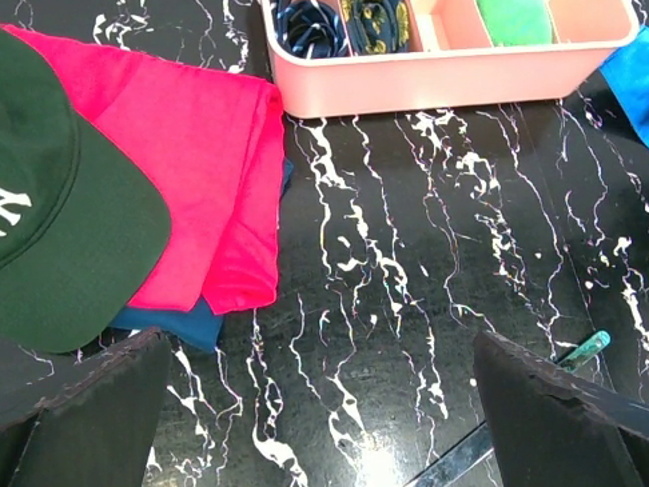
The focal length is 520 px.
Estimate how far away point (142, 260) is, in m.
0.35
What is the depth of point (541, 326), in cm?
41.9
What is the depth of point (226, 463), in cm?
36.0
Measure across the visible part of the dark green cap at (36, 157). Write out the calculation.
Real size ~ 21.5 cm
Opposite edges: (36, 52), (36, 348)
Apparent size = 348 - 52 = 296 px
